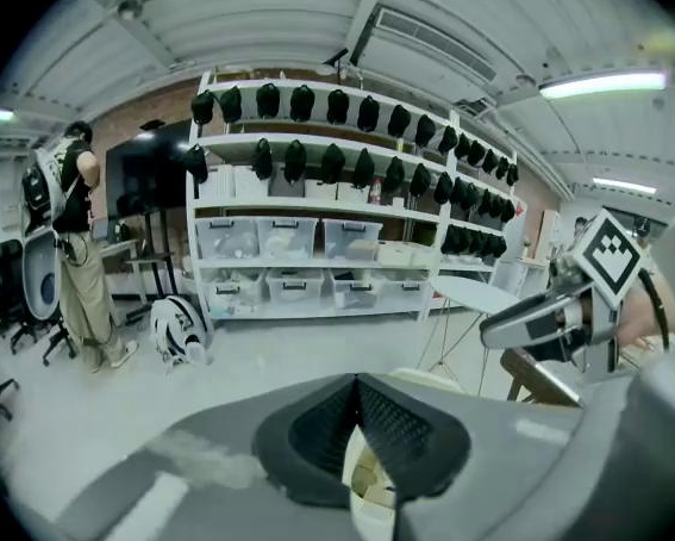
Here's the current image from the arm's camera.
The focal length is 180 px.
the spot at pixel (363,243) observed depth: 133 cm
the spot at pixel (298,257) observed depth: 134 cm
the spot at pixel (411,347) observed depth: 132 cm
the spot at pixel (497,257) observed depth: 163 cm
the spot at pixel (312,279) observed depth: 133 cm
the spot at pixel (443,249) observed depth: 149 cm
